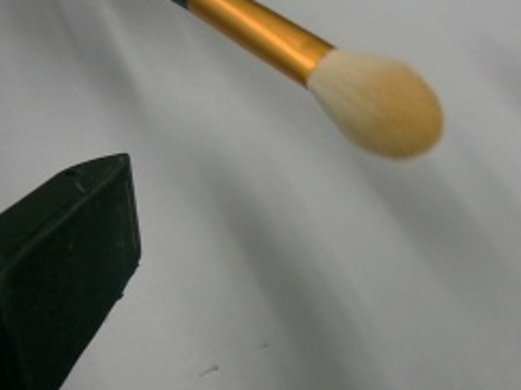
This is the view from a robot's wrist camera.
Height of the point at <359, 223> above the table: 0 mm
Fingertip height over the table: 70 mm
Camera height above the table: 172 mm
